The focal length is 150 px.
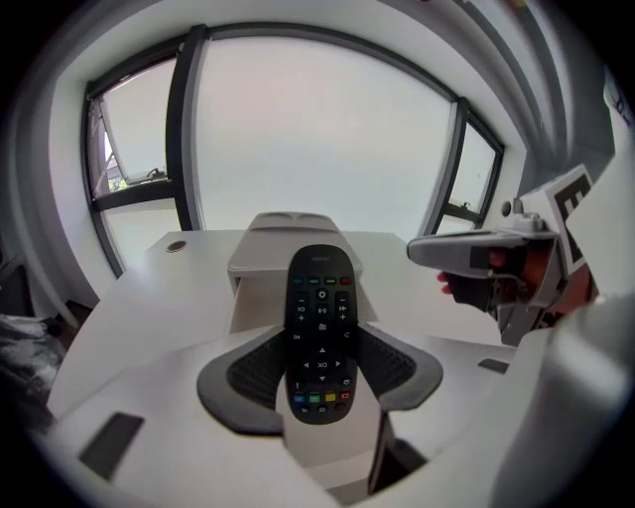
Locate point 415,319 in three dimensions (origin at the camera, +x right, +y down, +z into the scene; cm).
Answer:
(17.4, 12.3, 23.2)

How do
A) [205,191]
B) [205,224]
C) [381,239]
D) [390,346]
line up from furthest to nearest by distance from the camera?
[205,224] > [205,191] > [381,239] > [390,346]

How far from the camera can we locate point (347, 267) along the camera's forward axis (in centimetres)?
10.1

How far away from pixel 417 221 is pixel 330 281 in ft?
4.084

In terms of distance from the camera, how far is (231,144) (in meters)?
0.577

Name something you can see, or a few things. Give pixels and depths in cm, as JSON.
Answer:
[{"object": "grey container", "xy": [287, 243], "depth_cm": 25.8}, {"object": "remote control", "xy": [319, 298], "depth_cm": 9.4}]

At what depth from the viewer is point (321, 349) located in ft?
0.285

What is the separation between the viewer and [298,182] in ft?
2.465

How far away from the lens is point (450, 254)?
102mm

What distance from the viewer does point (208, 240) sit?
38.7cm

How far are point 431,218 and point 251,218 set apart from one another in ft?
4.154

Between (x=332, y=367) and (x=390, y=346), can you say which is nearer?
(x=390, y=346)

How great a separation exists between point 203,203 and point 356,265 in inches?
34.67

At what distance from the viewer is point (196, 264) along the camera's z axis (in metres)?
0.294

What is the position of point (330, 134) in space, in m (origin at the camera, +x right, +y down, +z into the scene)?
(0.061, -0.607, 0.652)

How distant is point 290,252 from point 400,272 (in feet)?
0.948

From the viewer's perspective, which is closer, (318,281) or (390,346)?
(390,346)

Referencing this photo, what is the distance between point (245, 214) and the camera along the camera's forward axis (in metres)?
0.778
